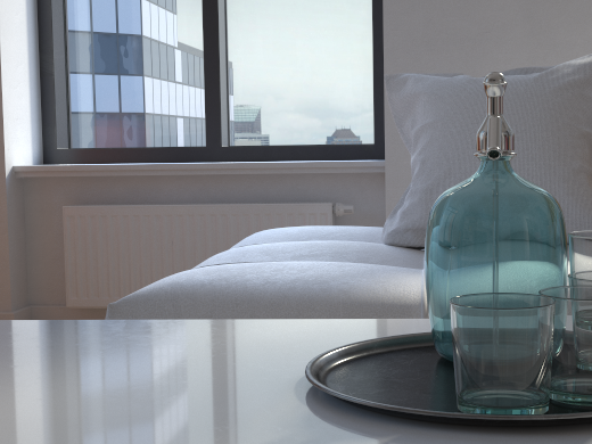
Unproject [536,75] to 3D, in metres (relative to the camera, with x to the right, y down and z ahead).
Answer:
(0.54, -0.33, 2.23)

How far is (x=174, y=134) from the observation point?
3920 mm

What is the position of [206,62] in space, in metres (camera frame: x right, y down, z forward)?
(-0.33, -0.59, 3.75)

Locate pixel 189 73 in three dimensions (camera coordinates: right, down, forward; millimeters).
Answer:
(-404, -567, 3893)

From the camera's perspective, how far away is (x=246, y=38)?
3855 mm

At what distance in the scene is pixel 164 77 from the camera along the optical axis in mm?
3909

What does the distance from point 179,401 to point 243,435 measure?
117 mm

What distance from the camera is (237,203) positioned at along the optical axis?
3.55 metres

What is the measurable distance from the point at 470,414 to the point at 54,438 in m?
0.29

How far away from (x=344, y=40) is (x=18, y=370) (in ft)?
9.89

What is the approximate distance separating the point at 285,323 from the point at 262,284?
51 cm

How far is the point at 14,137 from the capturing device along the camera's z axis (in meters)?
3.61

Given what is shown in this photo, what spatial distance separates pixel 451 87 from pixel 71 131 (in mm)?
2081

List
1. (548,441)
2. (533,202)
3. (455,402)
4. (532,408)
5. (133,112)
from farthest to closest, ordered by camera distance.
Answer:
(133,112)
(533,202)
(455,402)
(532,408)
(548,441)

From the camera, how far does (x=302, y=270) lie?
5.72 ft

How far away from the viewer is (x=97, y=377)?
0.90 meters

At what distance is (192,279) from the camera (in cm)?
168

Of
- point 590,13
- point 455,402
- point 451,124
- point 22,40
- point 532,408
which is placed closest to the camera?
point 532,408

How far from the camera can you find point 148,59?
3912 millimetres

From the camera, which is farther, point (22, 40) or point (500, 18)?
point (22, 40)

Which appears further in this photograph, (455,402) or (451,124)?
(451,124)

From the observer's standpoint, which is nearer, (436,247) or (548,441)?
(548,441)

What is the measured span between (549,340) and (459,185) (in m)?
0.23
